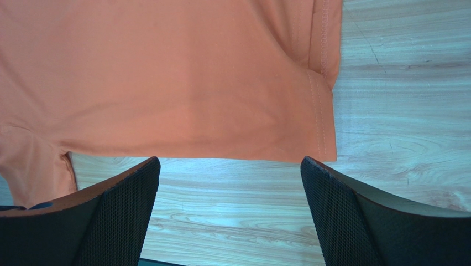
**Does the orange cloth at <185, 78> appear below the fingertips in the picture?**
no

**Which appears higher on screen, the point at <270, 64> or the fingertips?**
the point at <270, 64>

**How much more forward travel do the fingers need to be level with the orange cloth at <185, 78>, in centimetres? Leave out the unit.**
15.5

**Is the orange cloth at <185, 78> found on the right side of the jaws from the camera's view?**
no

